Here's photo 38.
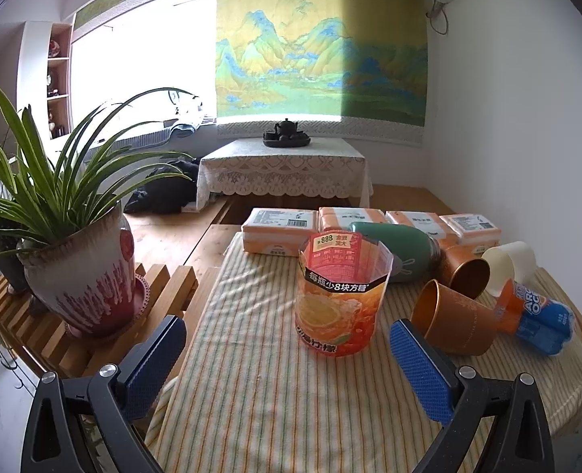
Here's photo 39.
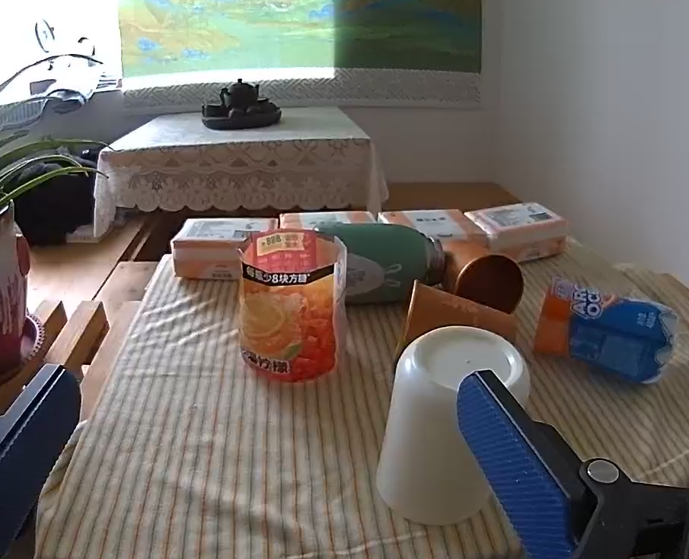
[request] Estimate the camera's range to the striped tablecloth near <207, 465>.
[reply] About 10.7 inches.
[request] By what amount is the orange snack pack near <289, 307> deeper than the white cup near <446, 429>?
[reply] 4.1 inches behind.
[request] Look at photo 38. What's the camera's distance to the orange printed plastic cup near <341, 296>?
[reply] I'd say 6.9 inches.
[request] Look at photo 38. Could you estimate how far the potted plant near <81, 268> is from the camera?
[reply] Approximately 6.8 inches.
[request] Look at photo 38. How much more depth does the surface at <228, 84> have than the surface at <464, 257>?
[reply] Around 44.9 inches, I think.
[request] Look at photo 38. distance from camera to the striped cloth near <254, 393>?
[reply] 7.2 inches, roughly.
